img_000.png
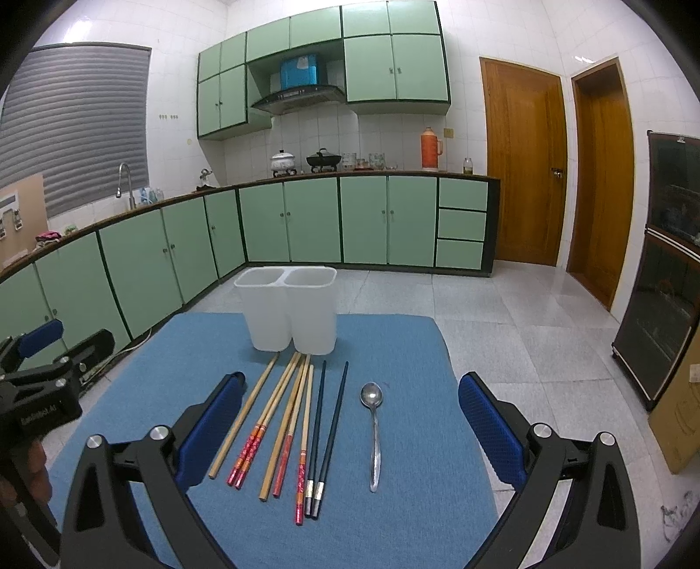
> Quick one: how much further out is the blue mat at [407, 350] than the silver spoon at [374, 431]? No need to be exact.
The gap is 14 cm.
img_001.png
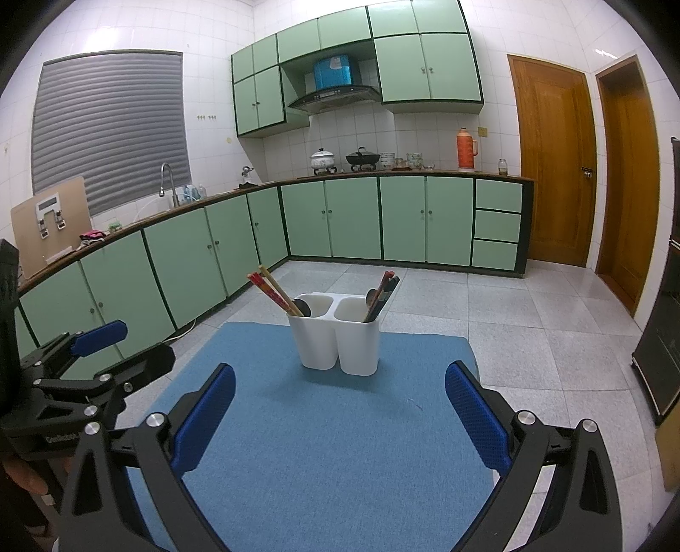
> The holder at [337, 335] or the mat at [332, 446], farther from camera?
The holder is more distant.
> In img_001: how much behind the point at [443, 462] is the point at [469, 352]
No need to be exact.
The point at [469, 352] is farther by 20 cm.
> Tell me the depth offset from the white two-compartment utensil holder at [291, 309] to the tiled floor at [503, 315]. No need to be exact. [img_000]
106 cm.
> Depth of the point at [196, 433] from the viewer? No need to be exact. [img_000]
Close to 7 cm.
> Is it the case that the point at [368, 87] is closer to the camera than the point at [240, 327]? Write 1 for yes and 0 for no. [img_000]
0
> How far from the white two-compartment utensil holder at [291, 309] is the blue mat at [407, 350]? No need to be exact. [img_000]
That's roughly 19 cm.
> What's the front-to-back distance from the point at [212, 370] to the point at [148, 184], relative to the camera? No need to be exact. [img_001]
Estimated 104 cm.
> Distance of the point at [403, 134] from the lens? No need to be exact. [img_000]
About 207 cm.
